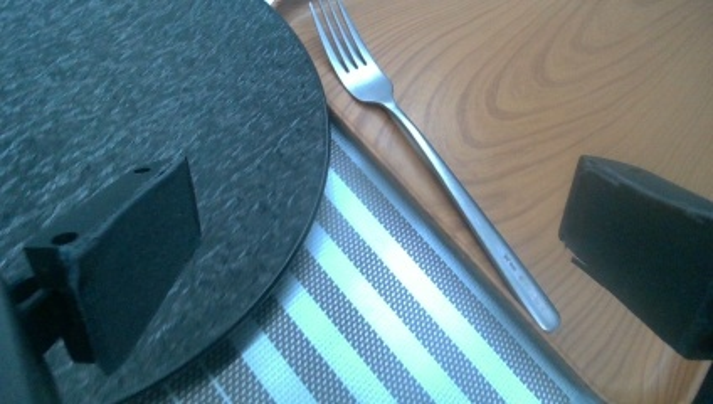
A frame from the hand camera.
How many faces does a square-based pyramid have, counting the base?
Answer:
Five faces
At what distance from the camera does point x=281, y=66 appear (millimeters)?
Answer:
170mm.
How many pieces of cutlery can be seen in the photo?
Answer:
There is one piece of cutlery.
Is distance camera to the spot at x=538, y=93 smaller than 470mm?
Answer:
Yes.
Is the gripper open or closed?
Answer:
The gripper is open.
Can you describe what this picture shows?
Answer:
A robot gripper's dark fingers hover over a table setting with a dark round plate, a striped placemat and a metal fork on a wood-grain surface.
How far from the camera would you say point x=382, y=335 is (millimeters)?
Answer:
150mm.
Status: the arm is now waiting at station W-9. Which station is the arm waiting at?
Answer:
Station W-9
